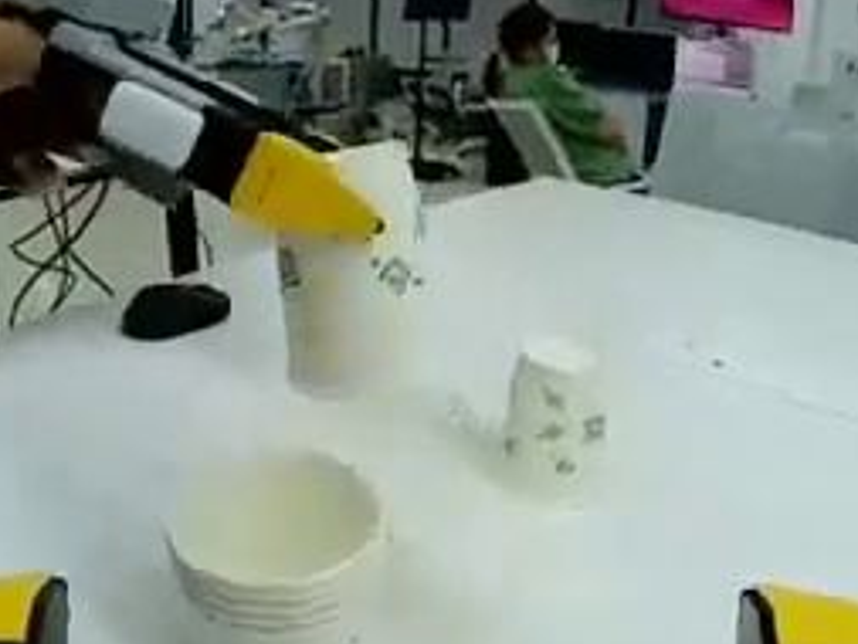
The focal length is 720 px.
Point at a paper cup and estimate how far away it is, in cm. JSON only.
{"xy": [351, 299], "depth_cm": 25.3}
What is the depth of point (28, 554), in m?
0.322
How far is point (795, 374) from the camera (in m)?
0.548
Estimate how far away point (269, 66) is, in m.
5.153
